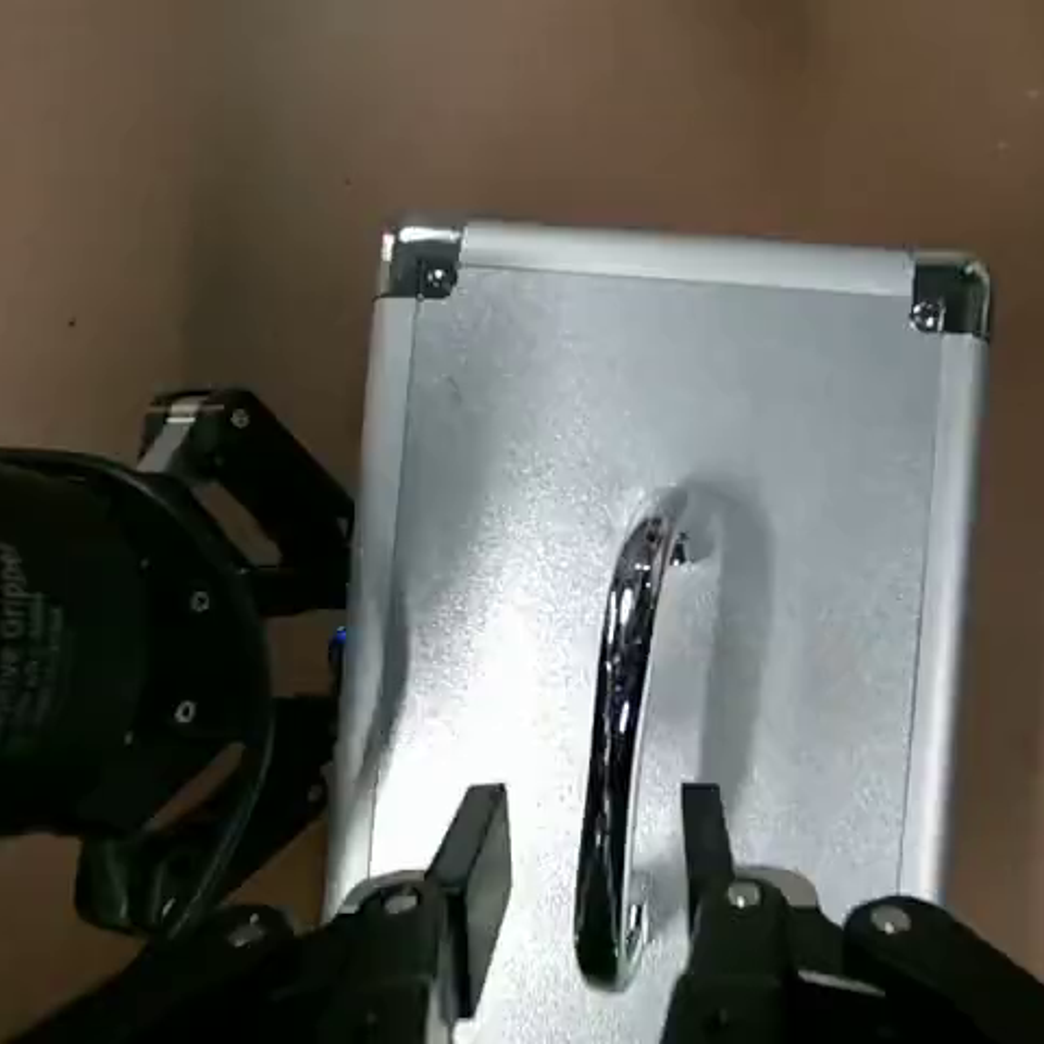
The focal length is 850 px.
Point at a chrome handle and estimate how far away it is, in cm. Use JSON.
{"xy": [631, 655], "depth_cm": 16.6}
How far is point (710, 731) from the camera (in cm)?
21.1
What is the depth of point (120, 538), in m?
0.17
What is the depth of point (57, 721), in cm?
15.2
